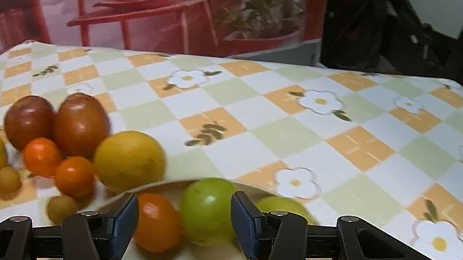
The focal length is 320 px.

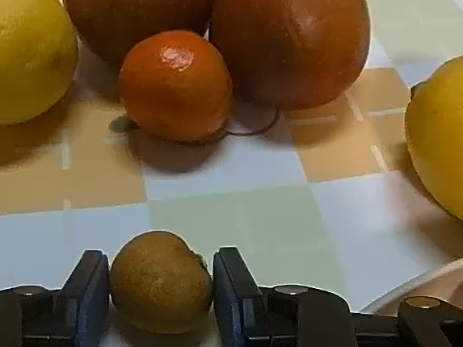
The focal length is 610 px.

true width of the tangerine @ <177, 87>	4 cm
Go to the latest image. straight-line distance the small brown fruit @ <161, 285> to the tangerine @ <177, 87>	8 cm
